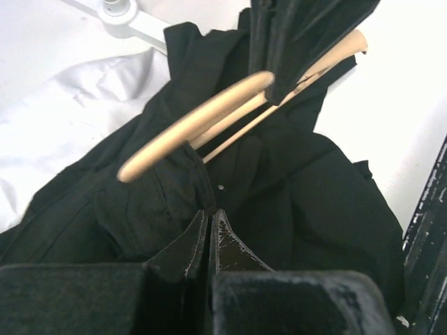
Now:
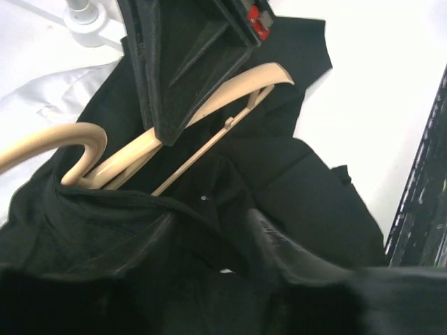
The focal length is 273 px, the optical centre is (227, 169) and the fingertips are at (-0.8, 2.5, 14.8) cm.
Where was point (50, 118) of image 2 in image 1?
[85, 103]
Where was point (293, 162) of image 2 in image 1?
[318, 155]
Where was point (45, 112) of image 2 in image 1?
[80, 97]
